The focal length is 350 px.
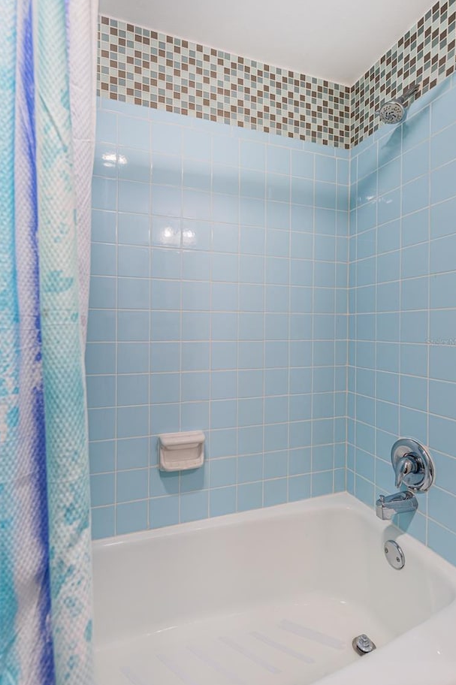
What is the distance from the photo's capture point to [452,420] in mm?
1090

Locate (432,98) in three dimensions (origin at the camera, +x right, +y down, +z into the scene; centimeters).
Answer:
(68, -81, 116)

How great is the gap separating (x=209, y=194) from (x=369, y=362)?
940 millimetres

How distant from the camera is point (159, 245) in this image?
4.26 feet

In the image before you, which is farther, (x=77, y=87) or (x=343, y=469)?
(x=343, y=469)

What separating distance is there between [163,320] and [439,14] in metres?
1.37

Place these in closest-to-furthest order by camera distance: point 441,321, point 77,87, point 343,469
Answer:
point 77,87 → point 441,321 → point 343,469

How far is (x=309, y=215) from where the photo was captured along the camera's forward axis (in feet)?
4.97

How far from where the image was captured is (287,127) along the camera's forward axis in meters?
1.47

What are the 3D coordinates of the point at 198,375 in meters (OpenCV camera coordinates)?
(-0.11, 0.13, 1.36)

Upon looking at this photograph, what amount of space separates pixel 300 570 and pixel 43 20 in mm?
1798

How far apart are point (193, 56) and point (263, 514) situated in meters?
1.82

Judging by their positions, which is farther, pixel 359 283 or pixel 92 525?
pixel 359 283

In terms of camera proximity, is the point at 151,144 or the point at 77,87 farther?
the point at 151,144

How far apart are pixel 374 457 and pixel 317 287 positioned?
2.46 ft

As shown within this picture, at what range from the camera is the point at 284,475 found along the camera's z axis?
1.50 metres

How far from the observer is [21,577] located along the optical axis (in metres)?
0.51

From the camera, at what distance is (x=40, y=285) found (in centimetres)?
52

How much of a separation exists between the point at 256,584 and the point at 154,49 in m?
2.08

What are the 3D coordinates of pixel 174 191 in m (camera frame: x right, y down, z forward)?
(-0.20, -0.57, 1.31)

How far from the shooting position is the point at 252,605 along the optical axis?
4.51 feet

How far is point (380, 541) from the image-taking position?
1322 mm

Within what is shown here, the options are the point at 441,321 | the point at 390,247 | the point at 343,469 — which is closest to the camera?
the point at 441,321
